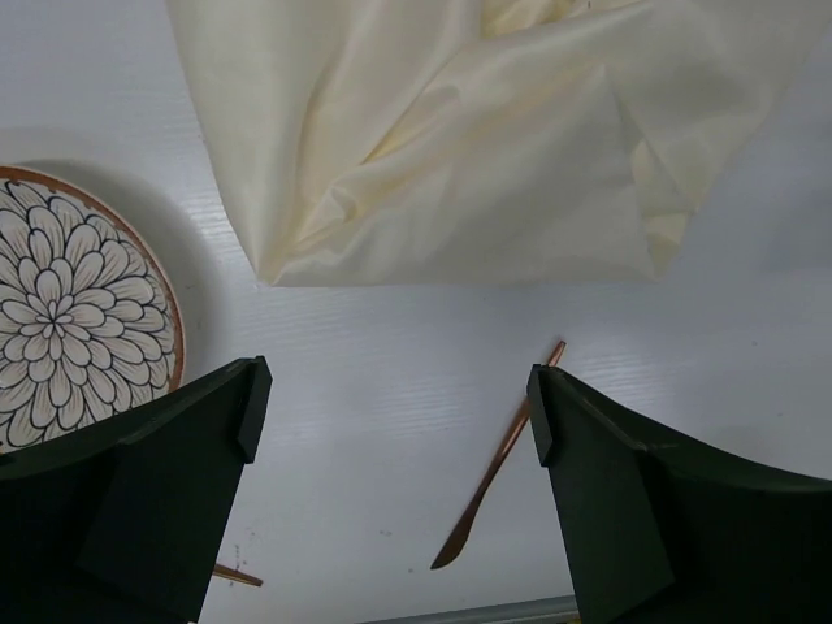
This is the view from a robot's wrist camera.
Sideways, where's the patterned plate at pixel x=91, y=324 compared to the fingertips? Left: 21.8 centimeters.
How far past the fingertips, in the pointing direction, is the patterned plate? 13.3 centimeters.
